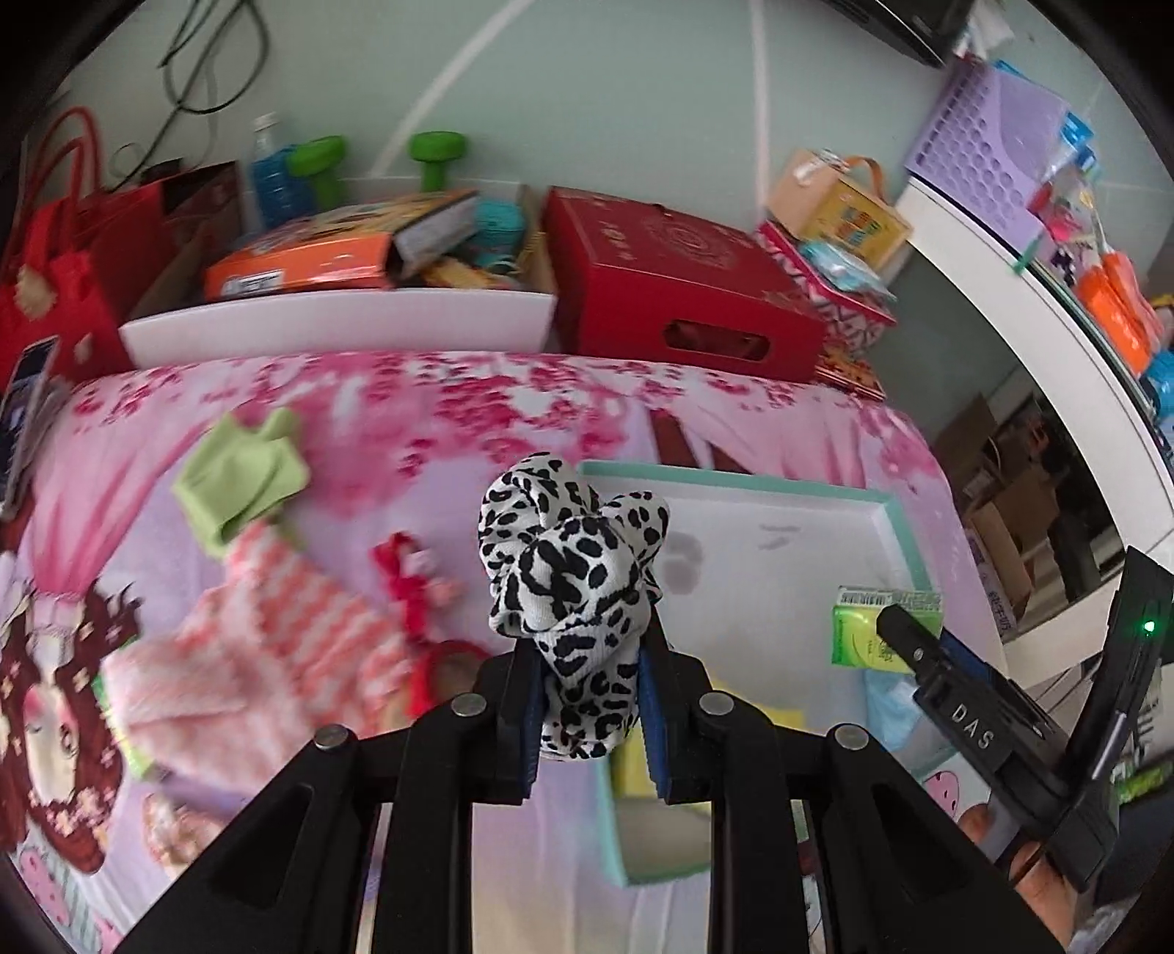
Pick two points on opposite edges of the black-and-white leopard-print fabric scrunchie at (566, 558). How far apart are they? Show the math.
Physical size ~ 3.6 cm
Edge pixels: (493, 599), (651, 616)
Apparent size = sqrt((651 - 493)**2 + (616 - 599)**2) = 159 px
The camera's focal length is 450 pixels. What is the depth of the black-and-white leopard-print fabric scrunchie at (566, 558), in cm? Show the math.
Depth = focal length * physical size / apparent size = 450 * 3.6 / 159 = 10.2 cm
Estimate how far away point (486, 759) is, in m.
0.07
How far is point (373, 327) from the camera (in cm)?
30.5
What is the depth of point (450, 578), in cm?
23.1
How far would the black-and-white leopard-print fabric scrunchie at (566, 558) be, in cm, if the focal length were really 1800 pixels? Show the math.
Depth = focal length * physical size / apparent size = 1800 * 3.6 / 159 = 40.8 cm
